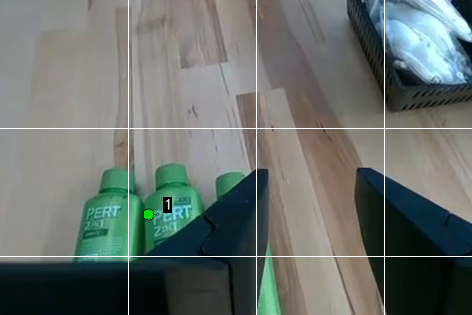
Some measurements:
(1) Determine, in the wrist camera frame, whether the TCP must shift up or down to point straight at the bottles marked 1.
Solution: down
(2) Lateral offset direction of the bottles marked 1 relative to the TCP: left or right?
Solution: left
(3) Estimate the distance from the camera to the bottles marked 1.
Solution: 9.4 inches
